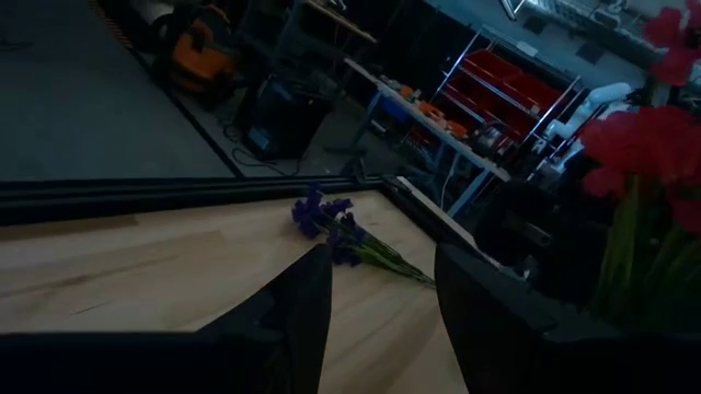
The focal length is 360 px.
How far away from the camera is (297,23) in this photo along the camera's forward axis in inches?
138.09

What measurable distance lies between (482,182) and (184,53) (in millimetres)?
2536

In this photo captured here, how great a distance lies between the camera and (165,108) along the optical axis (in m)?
2.430

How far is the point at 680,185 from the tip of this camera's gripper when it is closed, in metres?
0.114

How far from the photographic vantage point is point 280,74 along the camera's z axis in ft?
8.345

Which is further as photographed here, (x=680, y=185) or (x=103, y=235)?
(x=103, y=235)

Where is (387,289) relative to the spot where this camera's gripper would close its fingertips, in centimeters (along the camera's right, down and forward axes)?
(3.6, 10.1, 36.7)

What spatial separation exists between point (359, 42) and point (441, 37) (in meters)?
0.951

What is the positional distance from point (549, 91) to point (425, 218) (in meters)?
3.681

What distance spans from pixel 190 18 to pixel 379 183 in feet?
8.426

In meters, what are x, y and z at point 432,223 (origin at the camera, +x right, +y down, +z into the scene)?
(0.163, 0.049, 0.728)

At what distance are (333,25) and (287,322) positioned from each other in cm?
412.9

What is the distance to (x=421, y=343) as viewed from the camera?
1.389 feet

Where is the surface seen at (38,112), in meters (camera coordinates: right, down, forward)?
(-1.535, -0.430, 1.717)

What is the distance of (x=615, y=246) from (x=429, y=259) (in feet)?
1.535

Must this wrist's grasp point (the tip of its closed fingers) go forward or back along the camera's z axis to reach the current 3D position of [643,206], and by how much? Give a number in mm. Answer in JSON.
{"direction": "forward", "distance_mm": 32}

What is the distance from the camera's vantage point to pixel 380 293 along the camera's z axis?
460mm

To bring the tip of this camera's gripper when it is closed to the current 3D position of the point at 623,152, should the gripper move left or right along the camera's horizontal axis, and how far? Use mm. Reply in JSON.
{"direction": "right", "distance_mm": 95}

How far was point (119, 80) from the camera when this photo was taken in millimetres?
2400

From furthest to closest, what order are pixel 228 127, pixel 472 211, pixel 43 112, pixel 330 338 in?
pixel 472 211 → pixel 228 127 → pixel 43 112 → pixel 330 338

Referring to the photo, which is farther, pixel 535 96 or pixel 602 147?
pixel 535 96

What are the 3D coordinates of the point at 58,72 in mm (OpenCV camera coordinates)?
(-1742, -754, 2078)

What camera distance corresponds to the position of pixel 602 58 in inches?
146.66

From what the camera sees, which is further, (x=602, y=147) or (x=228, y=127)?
(x=228, y=127)

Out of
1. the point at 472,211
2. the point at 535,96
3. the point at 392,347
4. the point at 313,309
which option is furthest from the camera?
the point at 535,96

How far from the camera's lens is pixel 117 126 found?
1973 millimetres

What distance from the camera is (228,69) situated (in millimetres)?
2749
